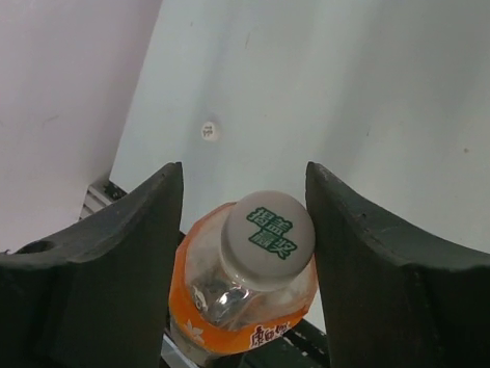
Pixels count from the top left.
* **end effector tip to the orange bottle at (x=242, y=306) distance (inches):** 2.0
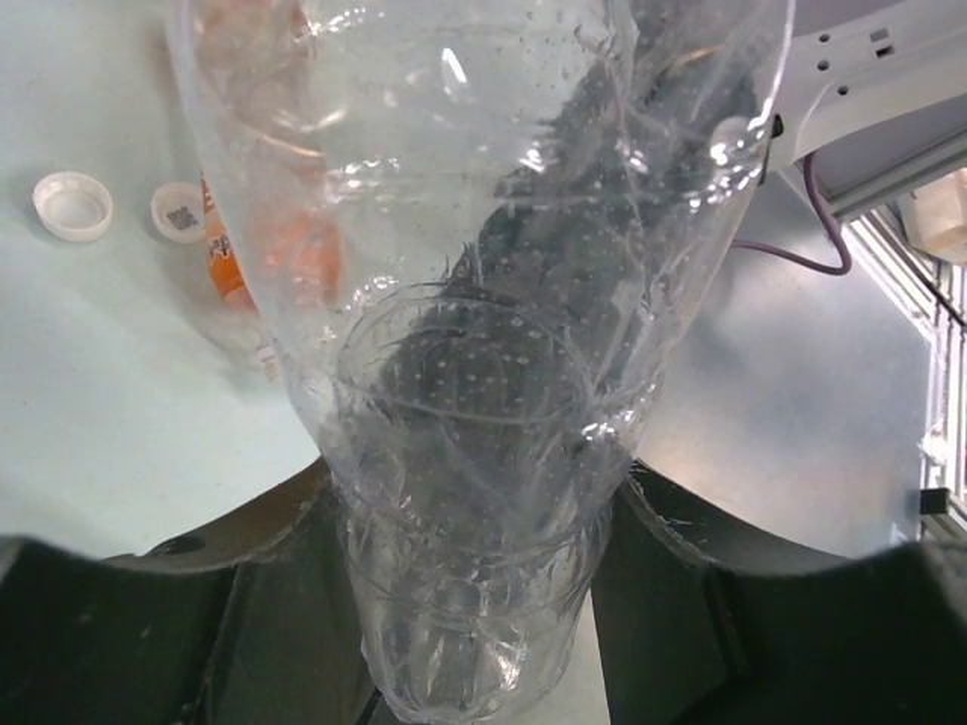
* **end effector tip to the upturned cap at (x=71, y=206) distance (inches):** 10.4
